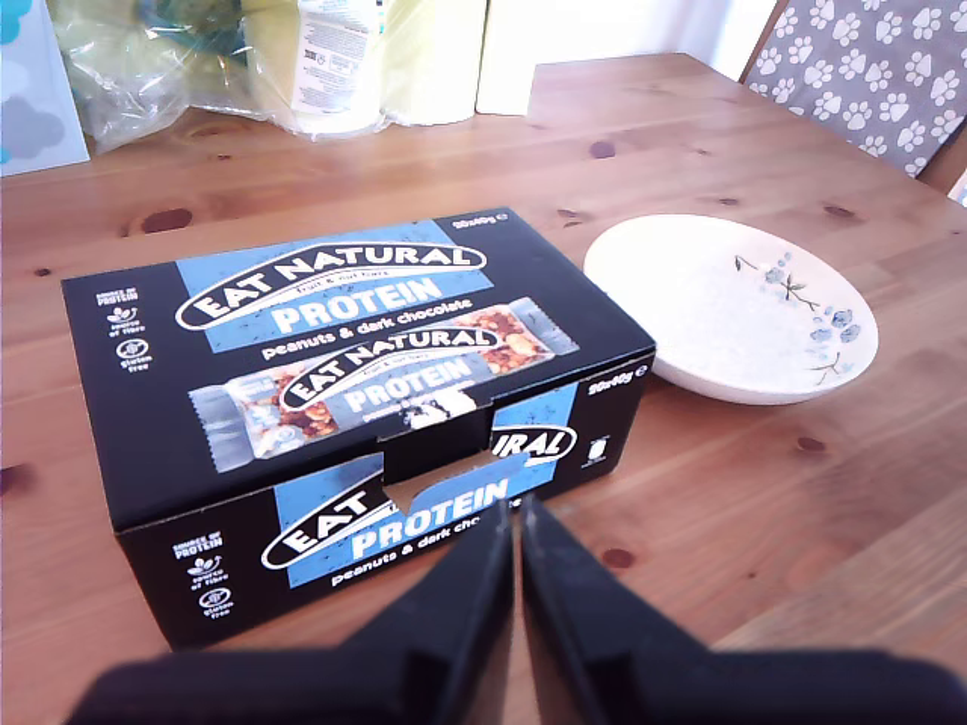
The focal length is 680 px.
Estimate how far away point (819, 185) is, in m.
0.693
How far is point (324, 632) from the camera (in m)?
0.293
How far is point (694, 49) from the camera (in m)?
0.979
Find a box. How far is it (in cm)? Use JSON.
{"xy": [283, 393], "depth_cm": 26.5}
